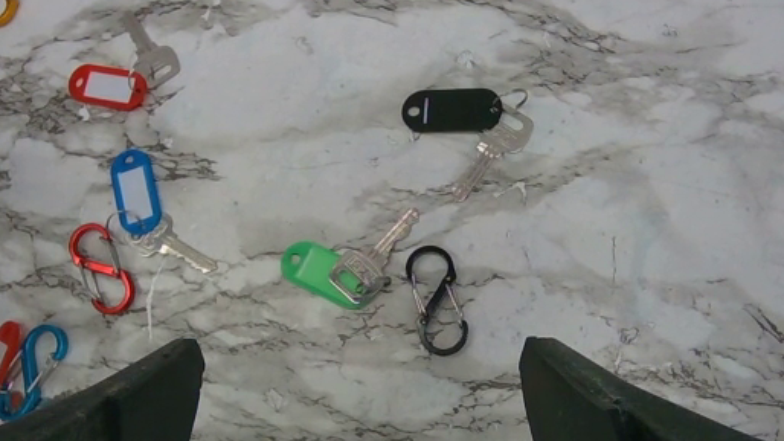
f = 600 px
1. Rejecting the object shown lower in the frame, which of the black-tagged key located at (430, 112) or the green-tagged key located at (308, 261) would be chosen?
The black-tagged key.
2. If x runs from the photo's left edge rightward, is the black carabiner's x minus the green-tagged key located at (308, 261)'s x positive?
Yes.
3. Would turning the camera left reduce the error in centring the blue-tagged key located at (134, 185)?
Yes.
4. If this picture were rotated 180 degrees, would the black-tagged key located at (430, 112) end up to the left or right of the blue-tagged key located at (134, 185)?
Left.
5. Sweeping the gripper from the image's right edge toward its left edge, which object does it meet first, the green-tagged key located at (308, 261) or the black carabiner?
The black carabiner.
